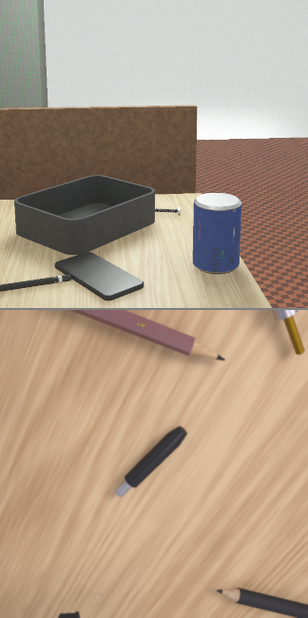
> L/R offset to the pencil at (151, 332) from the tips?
1.8 centimetres left
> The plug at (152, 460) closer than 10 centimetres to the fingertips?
Yes
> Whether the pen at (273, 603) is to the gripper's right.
Yes
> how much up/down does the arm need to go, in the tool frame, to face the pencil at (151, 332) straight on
8.5 centimetres up
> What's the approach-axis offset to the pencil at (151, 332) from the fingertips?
7.7 centimetres
